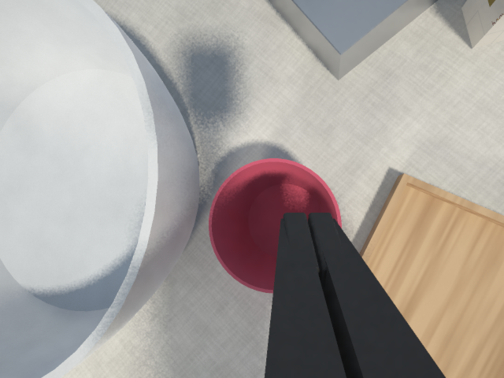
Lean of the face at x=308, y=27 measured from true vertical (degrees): 0°
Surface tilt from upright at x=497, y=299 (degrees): 90°
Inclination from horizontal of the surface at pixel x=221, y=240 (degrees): 86°
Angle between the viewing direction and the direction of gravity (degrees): 13°
